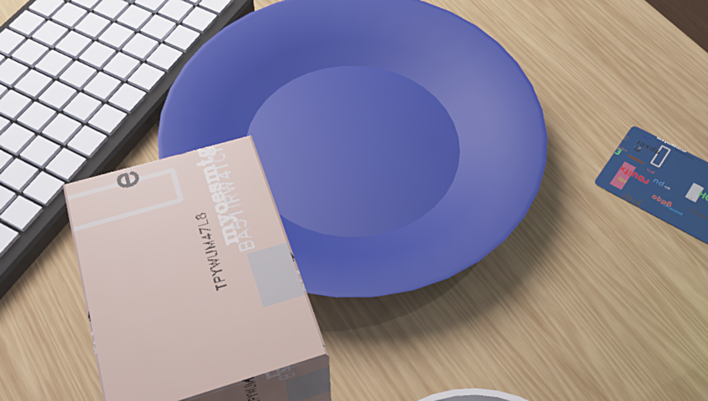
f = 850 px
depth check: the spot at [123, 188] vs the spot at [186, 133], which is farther The spot at [186, 133].
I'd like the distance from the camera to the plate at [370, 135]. 51.1cm.
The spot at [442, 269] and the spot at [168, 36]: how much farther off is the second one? 10.3cm.
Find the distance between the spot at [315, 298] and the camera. 45.5cm.
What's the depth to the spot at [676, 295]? 45.7cm.
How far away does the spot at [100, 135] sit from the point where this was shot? 49.4cm.
